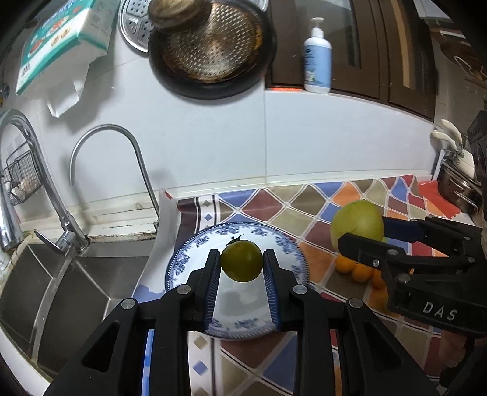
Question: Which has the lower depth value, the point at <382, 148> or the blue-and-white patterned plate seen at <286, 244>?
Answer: The blue-and-white patterned plate seen at <286, 244> is closer to the camera.

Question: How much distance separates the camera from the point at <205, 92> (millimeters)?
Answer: Around 277 mm.

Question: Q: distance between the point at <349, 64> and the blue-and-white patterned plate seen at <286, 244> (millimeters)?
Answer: Close to 481 mm.

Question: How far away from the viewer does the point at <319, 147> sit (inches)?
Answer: 15.0 in.

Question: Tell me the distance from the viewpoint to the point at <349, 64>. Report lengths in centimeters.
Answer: Approximately 31.8 cm.

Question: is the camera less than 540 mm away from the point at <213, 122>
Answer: Yes.

